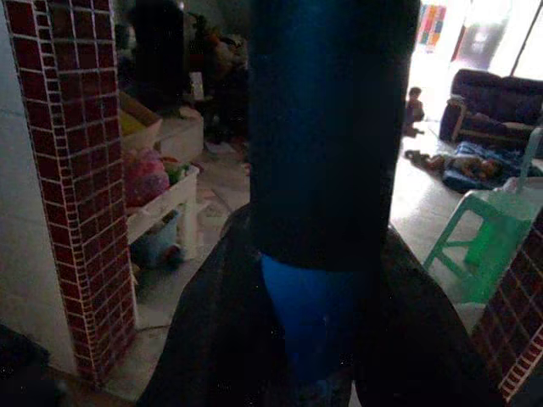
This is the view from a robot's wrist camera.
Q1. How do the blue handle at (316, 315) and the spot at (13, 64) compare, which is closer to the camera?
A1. the blue handle at (316, 315)

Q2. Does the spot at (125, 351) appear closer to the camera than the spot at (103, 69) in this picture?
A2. no

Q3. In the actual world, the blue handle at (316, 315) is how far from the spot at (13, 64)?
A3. 76.4 centimetres

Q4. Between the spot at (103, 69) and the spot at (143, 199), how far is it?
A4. 43.8 centimetres

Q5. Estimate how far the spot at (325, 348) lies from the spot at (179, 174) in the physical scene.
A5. 123.2 centimetres

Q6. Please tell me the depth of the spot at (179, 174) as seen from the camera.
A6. 124.1 centimetres

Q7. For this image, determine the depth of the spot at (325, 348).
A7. 6.4 centimetres

